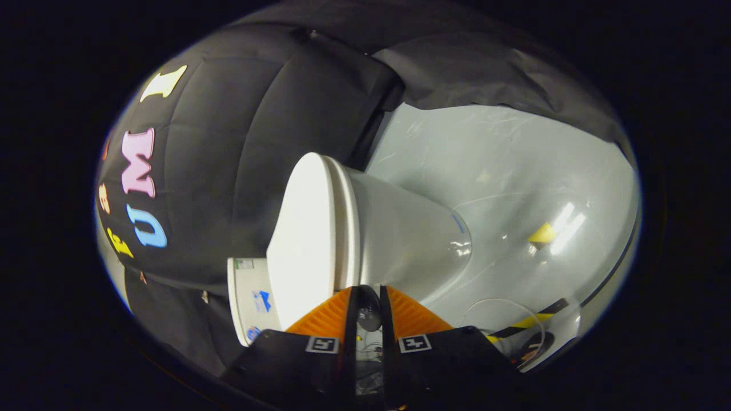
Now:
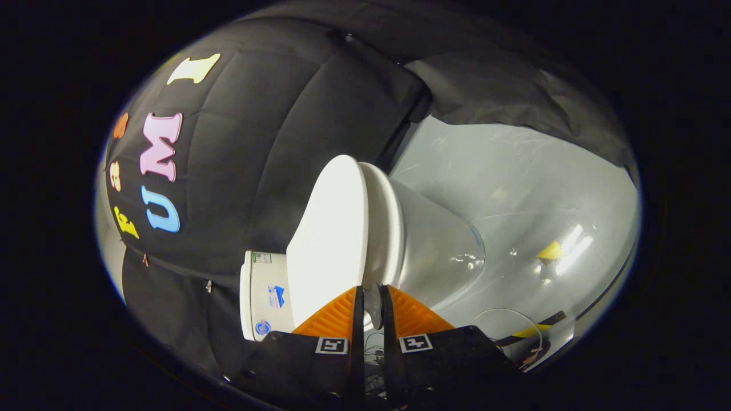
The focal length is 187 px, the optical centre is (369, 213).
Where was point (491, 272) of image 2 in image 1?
[481, 259]
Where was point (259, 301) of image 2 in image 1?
[246, 307]
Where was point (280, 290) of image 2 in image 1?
[265, 294]
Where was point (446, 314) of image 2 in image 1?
[437, 308]
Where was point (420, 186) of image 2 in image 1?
[397, 176]
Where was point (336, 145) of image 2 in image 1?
[306, 143]
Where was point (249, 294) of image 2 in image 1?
[236, 301]
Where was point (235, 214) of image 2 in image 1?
[216, 223]
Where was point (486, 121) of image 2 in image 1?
[460, 103]
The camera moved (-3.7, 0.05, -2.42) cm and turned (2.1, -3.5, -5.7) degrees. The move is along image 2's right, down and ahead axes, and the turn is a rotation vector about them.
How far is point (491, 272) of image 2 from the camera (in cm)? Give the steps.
In image 1: (481, 259)
Lens distortion: too large to triangulate
Depth: about 44.2 cm
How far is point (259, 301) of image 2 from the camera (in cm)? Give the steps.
In image 1: (246, 307)
Lens distortion: too large to triangulate
Depth: about 40.1 cm
